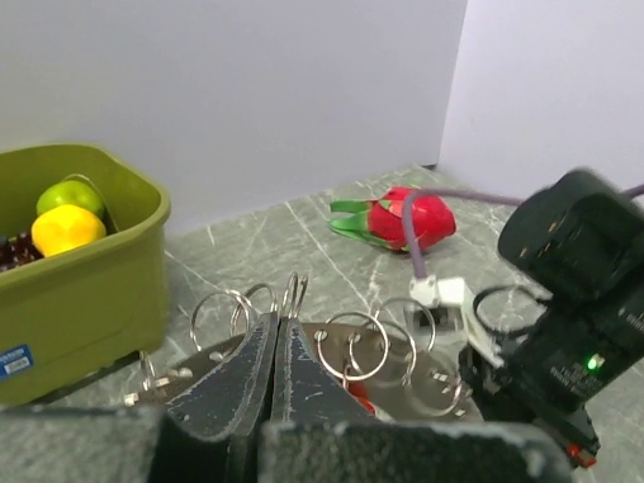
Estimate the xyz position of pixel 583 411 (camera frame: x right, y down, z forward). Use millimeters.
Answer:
(183, 119, 346)

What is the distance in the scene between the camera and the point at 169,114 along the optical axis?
676mm

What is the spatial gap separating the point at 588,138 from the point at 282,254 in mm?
518

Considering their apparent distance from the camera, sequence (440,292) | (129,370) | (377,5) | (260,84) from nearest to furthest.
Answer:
1. (440,292)
2. (129,370)
3. (260,84)
4. (377,5)

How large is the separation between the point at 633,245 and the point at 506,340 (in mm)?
113

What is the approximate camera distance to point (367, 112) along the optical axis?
0.89 meters

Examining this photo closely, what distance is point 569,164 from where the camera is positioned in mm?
838

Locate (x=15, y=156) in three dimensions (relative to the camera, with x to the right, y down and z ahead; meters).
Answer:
(-0.365, -0.102, 0.579)

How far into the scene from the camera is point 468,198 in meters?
0.89

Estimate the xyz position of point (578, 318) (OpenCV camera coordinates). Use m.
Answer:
(0.161, 0.049, 0.315)

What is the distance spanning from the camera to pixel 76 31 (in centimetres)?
56.5

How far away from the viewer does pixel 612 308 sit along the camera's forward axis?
0.991 ft

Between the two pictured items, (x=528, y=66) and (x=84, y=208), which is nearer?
(x=84, y=208)

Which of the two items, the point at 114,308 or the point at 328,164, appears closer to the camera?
the point at 114,308

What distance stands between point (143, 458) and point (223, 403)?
0.05 metres

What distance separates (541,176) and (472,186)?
0.15m

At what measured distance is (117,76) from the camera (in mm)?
614

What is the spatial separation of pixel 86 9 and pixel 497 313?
0.60 metres

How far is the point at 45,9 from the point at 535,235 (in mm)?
551

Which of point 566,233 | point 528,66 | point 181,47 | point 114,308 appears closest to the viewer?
point 566,233

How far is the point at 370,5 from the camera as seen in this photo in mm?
790

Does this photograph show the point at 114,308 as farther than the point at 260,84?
No

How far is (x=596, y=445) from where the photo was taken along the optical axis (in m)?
0.32
